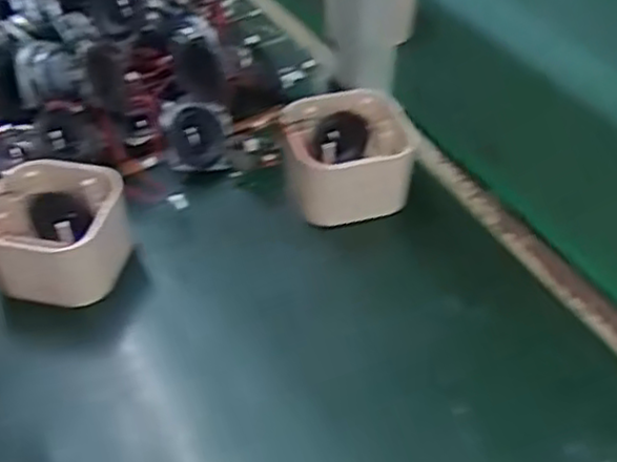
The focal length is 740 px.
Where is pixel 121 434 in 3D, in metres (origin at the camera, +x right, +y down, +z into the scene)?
(-0.115, 0.125, 0.436)

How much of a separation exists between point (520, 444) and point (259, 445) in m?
0.157

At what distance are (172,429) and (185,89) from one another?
310 mm

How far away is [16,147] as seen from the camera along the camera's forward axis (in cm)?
57.4

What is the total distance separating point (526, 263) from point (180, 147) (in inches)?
11.52

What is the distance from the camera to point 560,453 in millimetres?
433

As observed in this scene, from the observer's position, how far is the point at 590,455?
1.423 feet

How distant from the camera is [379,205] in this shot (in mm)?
569

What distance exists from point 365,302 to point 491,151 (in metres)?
0.341

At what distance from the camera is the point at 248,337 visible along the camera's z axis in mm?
487

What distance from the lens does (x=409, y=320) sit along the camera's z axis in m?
0.505

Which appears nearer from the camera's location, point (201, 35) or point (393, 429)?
point (393, 429)

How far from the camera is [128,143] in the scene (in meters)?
0.627

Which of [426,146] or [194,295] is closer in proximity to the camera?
[194,295]

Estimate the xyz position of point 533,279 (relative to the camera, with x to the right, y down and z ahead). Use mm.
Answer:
(159, 37, 536)

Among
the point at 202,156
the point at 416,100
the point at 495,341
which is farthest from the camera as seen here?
the point at 416,100

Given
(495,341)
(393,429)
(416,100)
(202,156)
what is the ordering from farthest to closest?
(416,100), (202,156), (495,341), (393,429)

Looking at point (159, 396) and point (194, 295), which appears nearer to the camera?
point (159, 396)

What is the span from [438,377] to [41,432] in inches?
9.94

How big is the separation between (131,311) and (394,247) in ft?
0.658

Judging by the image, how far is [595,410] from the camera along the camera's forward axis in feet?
1.510

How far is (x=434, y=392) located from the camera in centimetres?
46.1

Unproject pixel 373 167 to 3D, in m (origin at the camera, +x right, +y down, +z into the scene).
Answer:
(0.046, -0.044, 0.547)
